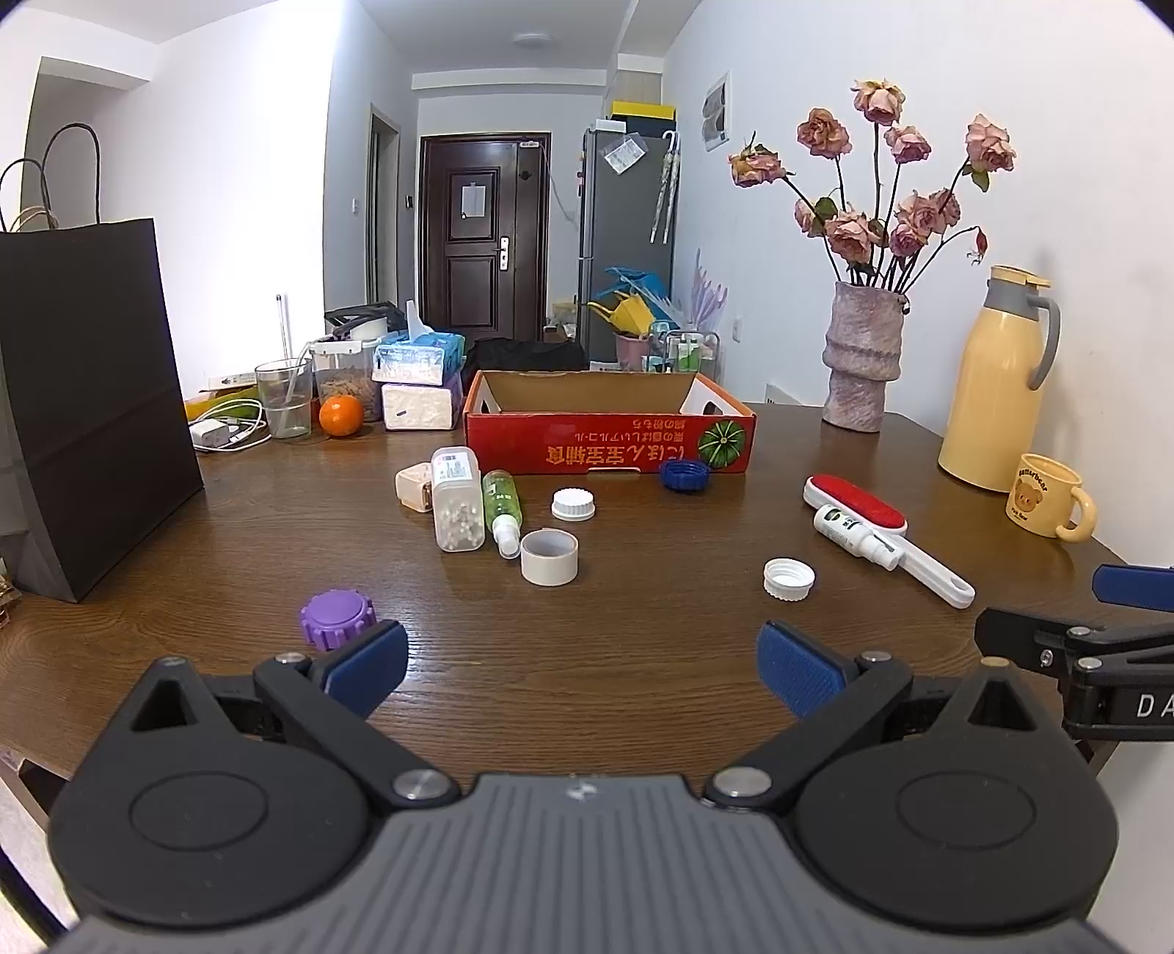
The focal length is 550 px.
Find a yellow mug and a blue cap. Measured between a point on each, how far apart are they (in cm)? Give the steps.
Yellow mug: pixel (1050, 496), depth ~ 47.6 cm
Blue cap: pixel (684, 475), depth ~ 56.2 cm
Offset in the image plane ~ 45.0 cm
Depth offset = 56.2 - 47.6 = 8.6 cm
Straight-line distance = sqrt(offset in the image plane**2 + depth offset**2) = sqrt(45.0**2 + 8.6**2) = 45.8 cm
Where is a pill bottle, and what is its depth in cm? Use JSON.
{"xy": [457, 500], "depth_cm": 43.2}
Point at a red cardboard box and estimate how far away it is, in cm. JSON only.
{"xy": [613, 441], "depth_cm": 59.4}
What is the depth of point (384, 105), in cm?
304.9
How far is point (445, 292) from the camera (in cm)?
466.0
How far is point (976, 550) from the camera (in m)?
0.468
